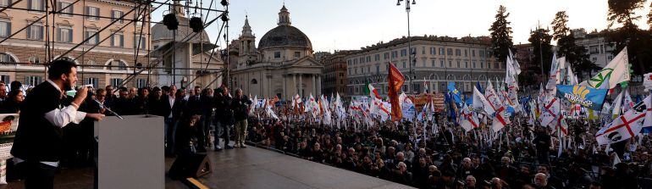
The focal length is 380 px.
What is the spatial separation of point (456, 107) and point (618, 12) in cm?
3629

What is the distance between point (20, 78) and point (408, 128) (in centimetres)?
3316

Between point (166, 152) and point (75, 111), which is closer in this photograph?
point (75, 111)

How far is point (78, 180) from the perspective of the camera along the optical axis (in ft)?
18.5

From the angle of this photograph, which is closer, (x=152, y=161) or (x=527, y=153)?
(x=152, y=161)

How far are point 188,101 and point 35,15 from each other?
1431 inches

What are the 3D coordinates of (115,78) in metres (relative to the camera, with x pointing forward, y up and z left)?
(32.53, 1.39, 18.14)

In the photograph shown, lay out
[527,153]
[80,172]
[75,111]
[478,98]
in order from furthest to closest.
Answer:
[478,98] > [527,153] > [80,172] > [75,111]

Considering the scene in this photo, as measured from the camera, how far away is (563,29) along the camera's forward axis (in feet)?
182

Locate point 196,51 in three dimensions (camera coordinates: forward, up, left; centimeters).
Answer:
(2606, 298, 898)

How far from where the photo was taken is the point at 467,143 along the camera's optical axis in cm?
1570

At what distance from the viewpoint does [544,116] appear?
1509 cm

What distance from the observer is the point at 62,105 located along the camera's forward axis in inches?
191

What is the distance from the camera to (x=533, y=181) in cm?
925

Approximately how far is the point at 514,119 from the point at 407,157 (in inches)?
683

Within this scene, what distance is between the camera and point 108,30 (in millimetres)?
38906

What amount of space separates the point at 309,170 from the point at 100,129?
3503 mm

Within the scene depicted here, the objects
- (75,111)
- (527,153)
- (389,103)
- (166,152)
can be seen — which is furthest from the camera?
(389,103)

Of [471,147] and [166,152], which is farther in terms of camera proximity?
[471,147]

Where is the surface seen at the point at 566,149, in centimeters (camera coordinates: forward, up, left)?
(1332, -194, -847)

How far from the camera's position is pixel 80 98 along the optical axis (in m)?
3.40

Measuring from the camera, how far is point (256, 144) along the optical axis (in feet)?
34.8

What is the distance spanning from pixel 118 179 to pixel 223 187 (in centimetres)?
191
